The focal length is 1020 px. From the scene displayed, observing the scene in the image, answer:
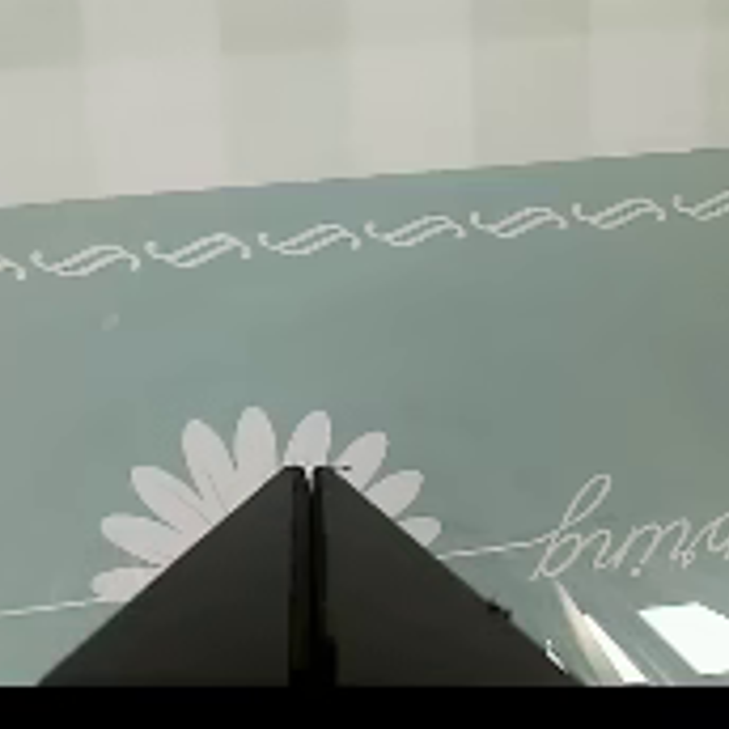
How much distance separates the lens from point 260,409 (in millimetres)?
327

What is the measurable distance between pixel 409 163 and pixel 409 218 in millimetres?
17

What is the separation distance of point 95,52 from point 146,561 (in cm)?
16.1

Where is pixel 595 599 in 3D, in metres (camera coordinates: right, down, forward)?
(0.083, 0.085, 0.372)

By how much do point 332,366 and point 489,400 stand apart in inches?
2.18

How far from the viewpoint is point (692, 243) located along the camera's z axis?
0.346 metres

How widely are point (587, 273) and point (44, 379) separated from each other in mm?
178

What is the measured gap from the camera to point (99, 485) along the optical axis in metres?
0.322

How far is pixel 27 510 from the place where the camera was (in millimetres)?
319

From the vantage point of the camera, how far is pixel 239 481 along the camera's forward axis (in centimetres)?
33.2

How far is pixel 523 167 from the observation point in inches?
12.86

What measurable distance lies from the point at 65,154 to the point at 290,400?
0.338ft

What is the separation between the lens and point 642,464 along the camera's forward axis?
36.3 cm

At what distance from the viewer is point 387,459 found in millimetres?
342

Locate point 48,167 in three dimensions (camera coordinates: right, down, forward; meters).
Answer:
(-0.093, -0.058, 0.295)

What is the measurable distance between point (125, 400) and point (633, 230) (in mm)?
175

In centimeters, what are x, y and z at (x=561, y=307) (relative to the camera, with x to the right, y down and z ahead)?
(6.5, -1.9, 34.1)

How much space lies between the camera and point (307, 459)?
0.335 metres
